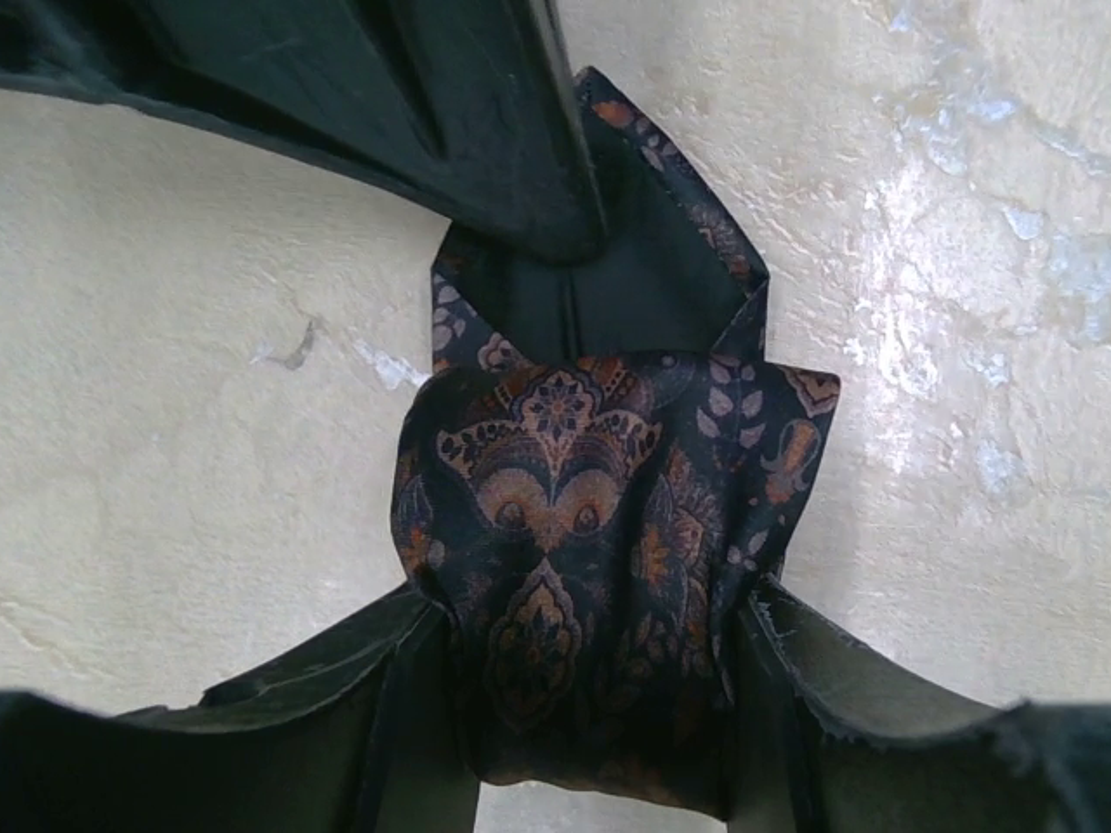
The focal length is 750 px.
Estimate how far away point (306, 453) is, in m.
0.158
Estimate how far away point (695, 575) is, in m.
0.114
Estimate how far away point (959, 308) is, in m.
0.162
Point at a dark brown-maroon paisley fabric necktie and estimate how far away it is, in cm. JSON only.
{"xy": [610, 446], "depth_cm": 12.1}
